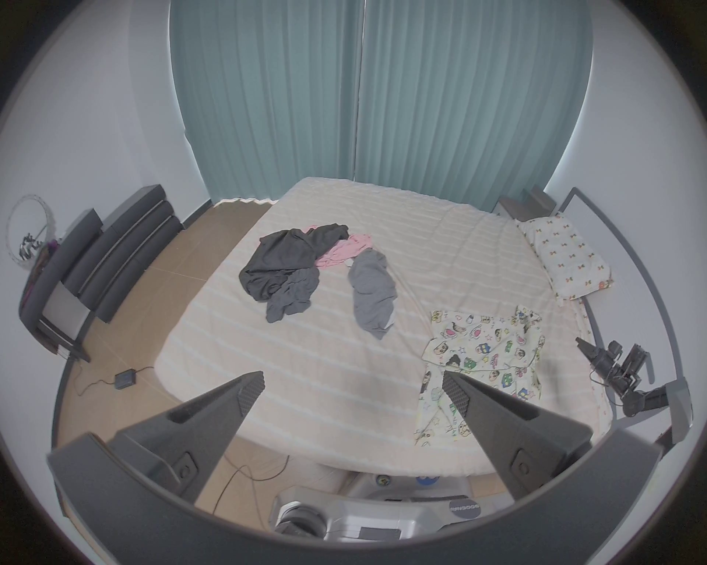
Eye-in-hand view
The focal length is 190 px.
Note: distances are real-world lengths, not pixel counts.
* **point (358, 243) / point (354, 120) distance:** 105.6 cm.
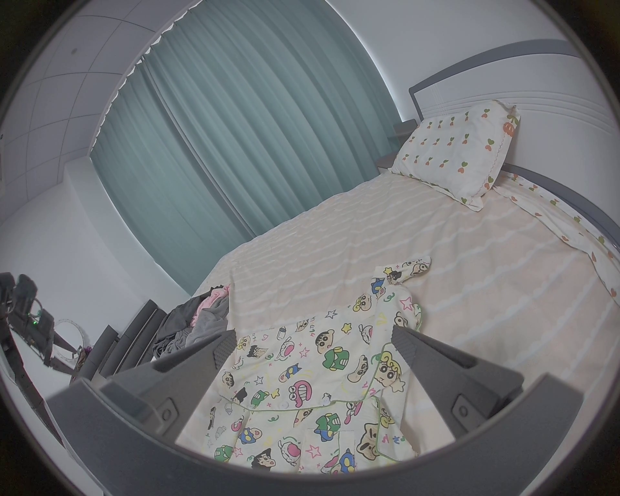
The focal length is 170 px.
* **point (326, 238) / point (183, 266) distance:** 226.9 cm.
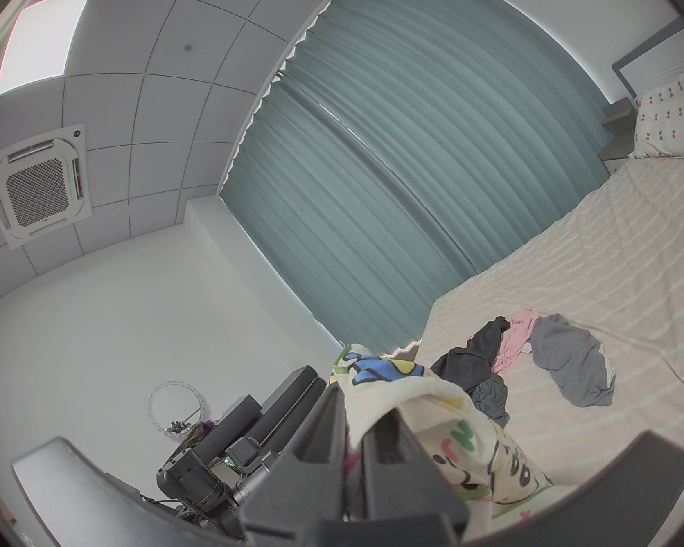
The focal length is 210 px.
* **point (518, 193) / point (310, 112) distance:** 177.2 cm.
